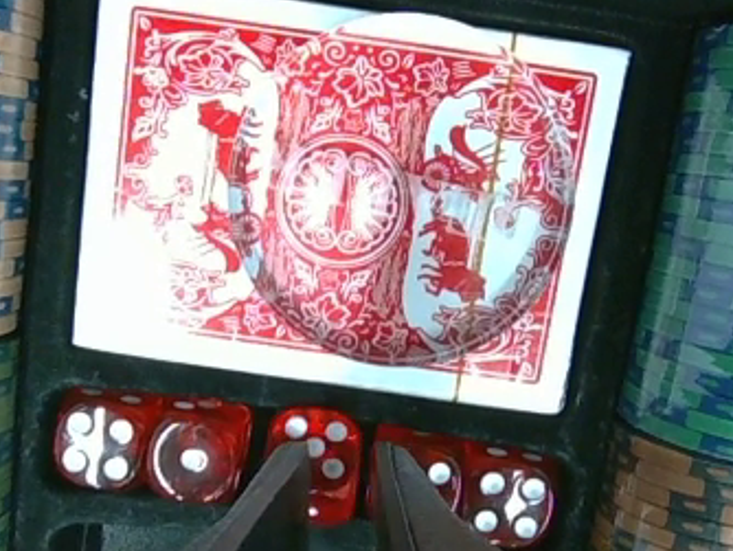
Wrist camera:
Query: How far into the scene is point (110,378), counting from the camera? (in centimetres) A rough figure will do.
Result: 16 cm
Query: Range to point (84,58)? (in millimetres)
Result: 151 mm
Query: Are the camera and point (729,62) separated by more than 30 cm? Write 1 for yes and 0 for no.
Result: 0
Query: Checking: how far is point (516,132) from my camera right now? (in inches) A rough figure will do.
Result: 6 in
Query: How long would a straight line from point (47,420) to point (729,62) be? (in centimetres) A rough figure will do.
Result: 13 cm
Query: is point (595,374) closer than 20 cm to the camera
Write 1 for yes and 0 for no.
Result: 1
